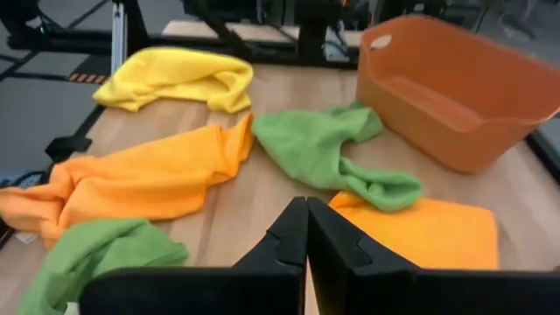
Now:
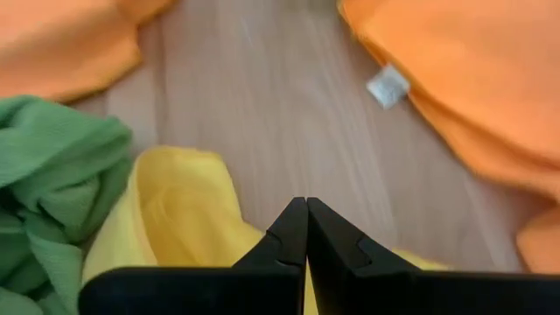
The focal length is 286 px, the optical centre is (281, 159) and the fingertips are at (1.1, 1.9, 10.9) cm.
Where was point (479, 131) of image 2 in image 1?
out of view
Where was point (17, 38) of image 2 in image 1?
[136, 185]
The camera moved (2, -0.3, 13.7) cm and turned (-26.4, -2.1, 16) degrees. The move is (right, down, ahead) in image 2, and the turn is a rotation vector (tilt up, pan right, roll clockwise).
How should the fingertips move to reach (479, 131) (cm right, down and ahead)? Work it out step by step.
In image 1: out of view, so can't triangulate
Estimated depth ~ 17.0 cm
Right of the camera = (x - centre x) * depth / focal length = (479 - 281) * 17.0 / 286 = 11.8 cm
Down from the camera = (y - centre y) * depth / focal length = (131 - 159) * 17.0 / 286 = -1.7 cm
From the fingertips = (right, down, depth) - fingertips = (11.8, -1.7, 17.0) - (1.1, 1.9, 10.9) = (10.7, -3.6, 6.1) cm
If I closed now, would that point be between the fingertips? no
